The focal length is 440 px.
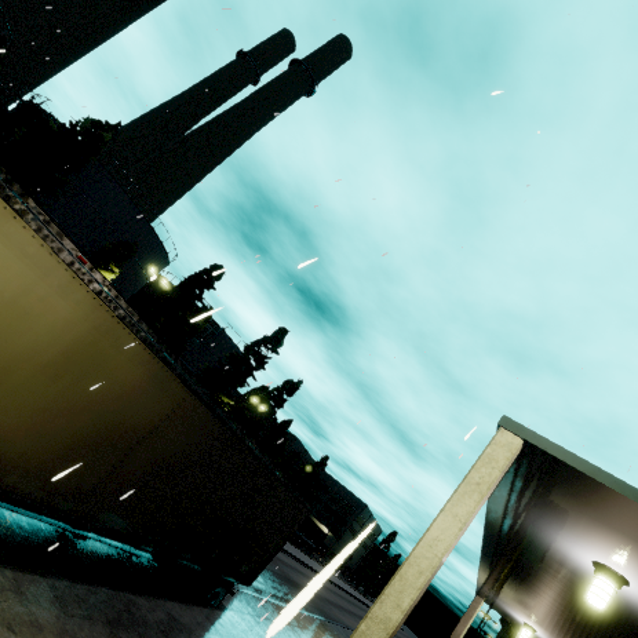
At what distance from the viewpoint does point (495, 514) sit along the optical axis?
20.2 ft

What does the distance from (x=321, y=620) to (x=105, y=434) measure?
22.0 metres

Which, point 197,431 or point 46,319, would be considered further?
point 197,431

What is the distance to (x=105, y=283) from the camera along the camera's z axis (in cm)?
573

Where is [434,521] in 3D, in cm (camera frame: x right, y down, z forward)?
(106, 186, 377)

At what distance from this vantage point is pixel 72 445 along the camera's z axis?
6247mm

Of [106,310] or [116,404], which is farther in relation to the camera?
[116,404]

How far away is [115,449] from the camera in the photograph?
22.3ft

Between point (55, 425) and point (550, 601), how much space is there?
28.9 feet

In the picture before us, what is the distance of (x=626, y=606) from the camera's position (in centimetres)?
509

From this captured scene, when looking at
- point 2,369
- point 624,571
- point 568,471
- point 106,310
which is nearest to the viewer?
point 568,471

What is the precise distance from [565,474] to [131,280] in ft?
158

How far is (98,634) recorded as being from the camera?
636 cm

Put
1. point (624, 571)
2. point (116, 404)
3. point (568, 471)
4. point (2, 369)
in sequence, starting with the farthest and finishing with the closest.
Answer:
point (116, 404) > point (2, 369) > point (624, 571) > point (568, 471)

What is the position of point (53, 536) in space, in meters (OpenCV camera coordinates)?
(-4.84, 4.04, 8.07)

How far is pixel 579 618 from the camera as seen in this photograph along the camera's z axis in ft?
22.6

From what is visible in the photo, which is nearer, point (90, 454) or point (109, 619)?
point (90, 454)

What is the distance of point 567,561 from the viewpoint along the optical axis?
214 inches

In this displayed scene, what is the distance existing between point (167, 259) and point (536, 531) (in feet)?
161

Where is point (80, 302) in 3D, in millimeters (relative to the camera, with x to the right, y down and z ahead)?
(-2828, -148, 5562)

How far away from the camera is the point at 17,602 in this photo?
5.69 m

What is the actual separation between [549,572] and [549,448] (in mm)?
3972

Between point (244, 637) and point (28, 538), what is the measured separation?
663cm
